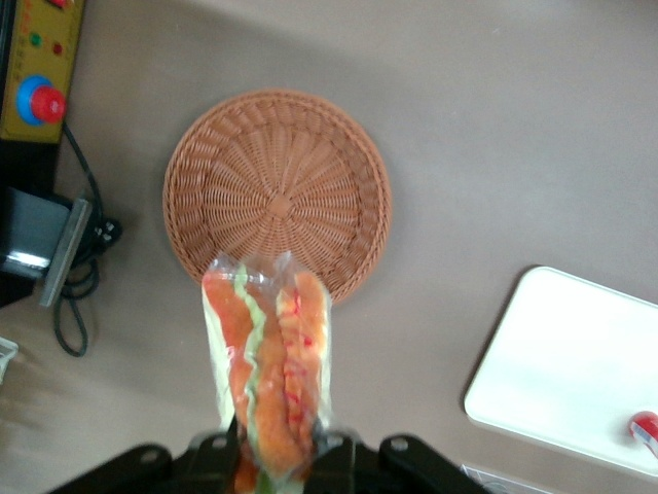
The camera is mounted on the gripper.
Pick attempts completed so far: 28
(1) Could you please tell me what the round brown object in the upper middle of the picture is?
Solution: It is a woven wicker basket.
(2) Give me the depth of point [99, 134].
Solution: 53.9 cm
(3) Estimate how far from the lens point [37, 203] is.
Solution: 49.6 cm
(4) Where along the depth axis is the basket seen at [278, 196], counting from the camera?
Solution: 53.8 cm
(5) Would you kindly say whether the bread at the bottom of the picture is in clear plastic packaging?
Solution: Yes, the bread is in clear plastic packaging.
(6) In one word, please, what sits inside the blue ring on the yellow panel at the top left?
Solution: Button
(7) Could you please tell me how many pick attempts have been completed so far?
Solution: 28 pick attempts
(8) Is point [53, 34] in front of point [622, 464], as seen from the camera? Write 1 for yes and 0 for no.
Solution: 1
